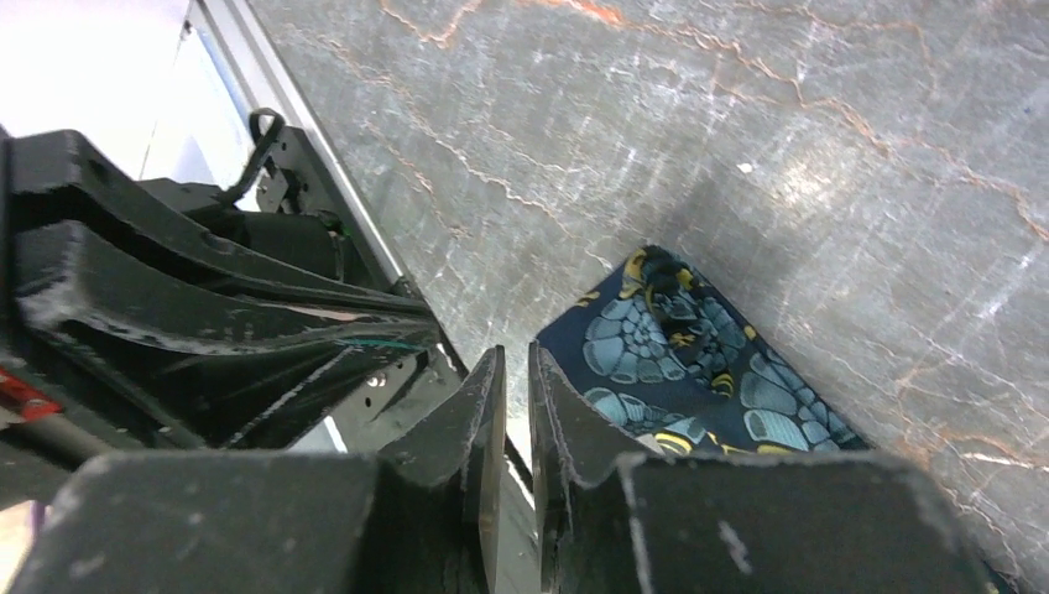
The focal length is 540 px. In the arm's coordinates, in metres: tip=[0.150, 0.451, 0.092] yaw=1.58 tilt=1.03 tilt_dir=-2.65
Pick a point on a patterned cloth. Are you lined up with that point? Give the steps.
Patterned cloth: at (657, 349)
Where the gripper would land, going straight down: (644, 336)
Offset right in the picture ≈ 0.029 m
Offset up in the picture ≈ 0.002 m
Picture right, in the arm's axes = (cos(yaw), sin(yaw)) = (cos(1.58), sin(1.58)) = (-0.009, 1.000)
Picture up, in the arm's axes = (-sin(yaw), cos(yaw)) = (-1.000, -0.009)
Move = offset right × picture right + offset up × picture up = 0.029 × (-0.009, 1.000) + 0.002 × (-1.000, -0.009) = (-0.002, 0.029) m
New position = tip + move = (0.150, 0.451) + (-0.002, 0.029) = (0.148, 0.480) m
Distance to move = √((-0.002)² + 0.029²) = 0.029 m
Lined up (within 0.02 m)? 0.029 ≥ 0.02, so no
